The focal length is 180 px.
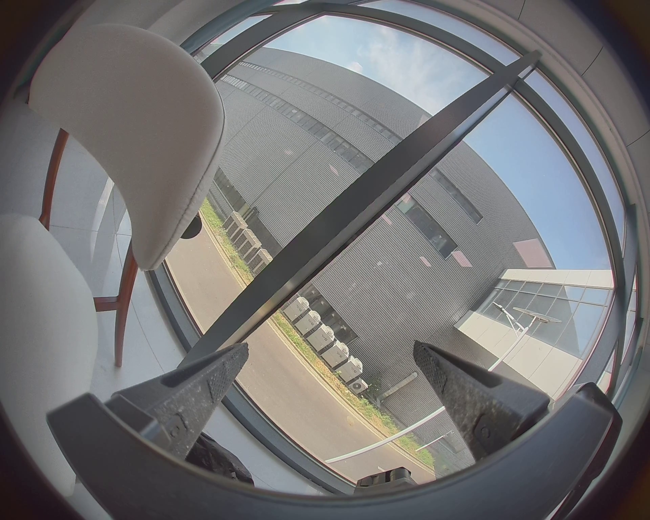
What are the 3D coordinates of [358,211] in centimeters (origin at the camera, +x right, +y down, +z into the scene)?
(7.2, -10.5, 36.6)

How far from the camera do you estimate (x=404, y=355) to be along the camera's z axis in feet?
1.689

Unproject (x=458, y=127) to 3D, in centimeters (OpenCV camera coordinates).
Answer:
(35.9, -35.6, 32.4)

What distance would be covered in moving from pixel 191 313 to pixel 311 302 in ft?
1.919

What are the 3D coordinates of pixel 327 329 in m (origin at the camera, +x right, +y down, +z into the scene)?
(0.009, 0.230, 0.558)

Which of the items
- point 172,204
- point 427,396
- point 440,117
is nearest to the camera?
point 172,204

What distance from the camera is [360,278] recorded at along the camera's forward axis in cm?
54.1

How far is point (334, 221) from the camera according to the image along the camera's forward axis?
1.232ft

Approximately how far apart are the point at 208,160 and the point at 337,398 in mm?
743

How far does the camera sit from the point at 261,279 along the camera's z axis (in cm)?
40.9

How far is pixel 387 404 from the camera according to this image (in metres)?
0.516

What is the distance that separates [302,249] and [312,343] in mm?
353

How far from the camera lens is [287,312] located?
581 millimetres

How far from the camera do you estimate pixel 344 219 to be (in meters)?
0.372

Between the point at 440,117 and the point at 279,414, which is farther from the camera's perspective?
the point at 279,414

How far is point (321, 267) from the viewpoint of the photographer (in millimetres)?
544

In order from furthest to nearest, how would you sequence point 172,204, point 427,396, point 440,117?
1. point 427,396
2. point 440,117
3. point 172,204

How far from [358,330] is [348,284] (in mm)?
155

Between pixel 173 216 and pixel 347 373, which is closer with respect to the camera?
pixel 173 216

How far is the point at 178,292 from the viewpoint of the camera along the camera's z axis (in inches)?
26.86

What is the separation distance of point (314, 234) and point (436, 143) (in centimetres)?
37.3

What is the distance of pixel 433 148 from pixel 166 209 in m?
0.501
